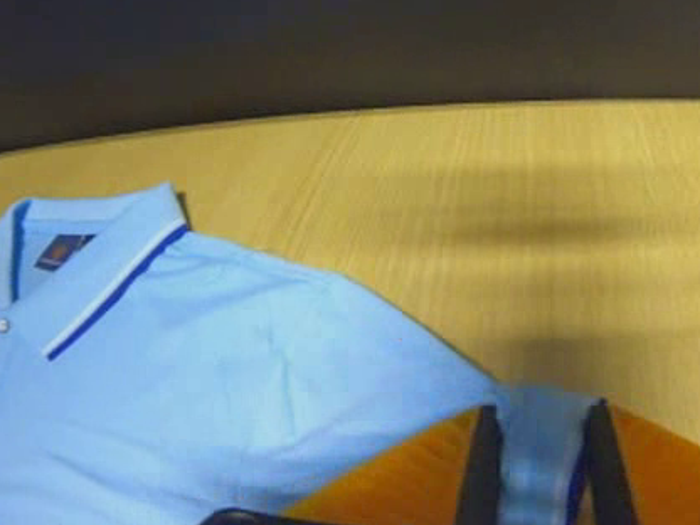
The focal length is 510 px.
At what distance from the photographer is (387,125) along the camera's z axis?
0.278m

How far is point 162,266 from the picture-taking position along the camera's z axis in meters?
0.236

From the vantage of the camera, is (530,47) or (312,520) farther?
(530,47)

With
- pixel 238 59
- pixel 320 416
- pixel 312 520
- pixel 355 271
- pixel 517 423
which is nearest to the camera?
pixel 312 520

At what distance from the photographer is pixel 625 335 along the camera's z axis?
14.9cm

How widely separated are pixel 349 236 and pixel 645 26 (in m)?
0.187

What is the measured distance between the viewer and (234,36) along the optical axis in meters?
0.264

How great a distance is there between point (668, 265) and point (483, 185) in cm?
9.2

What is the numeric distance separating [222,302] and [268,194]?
3.29 inches

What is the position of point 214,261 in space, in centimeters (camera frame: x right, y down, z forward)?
(-6.4, 0.0, 22.6)

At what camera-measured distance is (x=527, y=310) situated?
171 millimetres

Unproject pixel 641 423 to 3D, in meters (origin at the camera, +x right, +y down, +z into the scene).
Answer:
(0.072, 0.050, 0.112)

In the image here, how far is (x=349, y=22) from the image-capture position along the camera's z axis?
24.2 cm

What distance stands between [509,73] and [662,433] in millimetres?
228

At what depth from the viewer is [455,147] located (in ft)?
0.807

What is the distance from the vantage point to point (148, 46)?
0.914 ft

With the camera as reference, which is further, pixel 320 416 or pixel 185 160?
pixel 185 160
